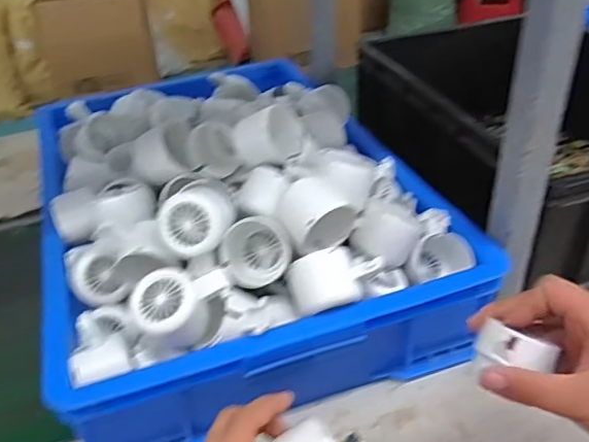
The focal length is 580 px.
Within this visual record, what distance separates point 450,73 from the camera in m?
0.98

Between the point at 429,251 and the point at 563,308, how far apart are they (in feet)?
0.64

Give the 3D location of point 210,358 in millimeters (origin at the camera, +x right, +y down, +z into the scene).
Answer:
(-70, 112, 473)

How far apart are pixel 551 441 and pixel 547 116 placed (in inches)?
10.84

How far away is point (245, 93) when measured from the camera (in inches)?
35.26

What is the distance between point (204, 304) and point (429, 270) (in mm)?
250

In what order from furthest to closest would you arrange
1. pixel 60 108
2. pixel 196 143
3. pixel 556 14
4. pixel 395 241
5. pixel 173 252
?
pixel 60 108, pixel 196 143, pixel 395 241, pixel 173 252, pixel 556 14

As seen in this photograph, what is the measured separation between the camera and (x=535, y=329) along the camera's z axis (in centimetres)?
46.8

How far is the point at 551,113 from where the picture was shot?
483 mm

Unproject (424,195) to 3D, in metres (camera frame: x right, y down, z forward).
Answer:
(0.139, -0.028, 0.639)

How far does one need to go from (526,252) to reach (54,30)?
2.60m

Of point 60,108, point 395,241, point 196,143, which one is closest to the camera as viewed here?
point 395,241

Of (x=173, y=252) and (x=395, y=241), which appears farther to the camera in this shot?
(x=395, y=241)

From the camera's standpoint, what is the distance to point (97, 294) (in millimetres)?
536

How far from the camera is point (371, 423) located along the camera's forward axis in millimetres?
545

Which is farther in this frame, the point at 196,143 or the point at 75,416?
the point at 196,143

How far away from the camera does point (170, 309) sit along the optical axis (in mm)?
461

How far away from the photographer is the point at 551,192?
565mm

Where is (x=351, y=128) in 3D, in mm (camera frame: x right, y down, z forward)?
(73, -122, 765)

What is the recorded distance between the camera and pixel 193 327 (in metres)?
0.48

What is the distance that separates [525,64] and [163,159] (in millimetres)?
342

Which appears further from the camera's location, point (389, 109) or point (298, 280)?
point (389, 109)

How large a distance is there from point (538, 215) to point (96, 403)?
1.374 ft
